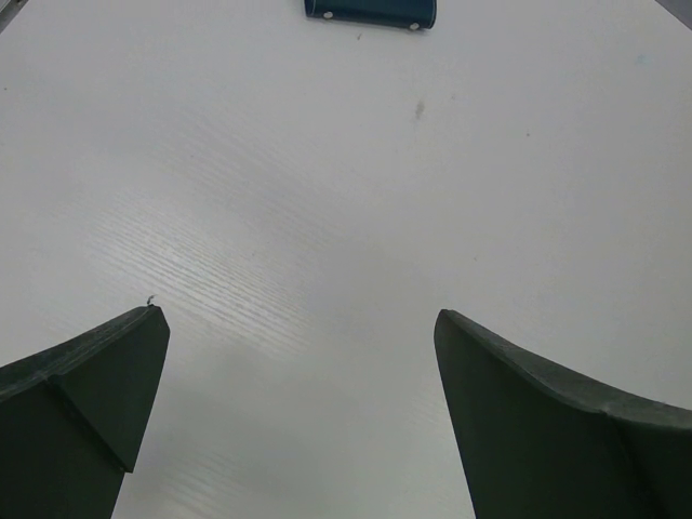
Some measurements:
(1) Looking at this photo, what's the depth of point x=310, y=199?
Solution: around 335 millimetres
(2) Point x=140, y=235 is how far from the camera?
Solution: around 290 millimetres
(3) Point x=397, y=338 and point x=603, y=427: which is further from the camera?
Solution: point x=397, y=338
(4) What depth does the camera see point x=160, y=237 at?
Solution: around 294 millimetres
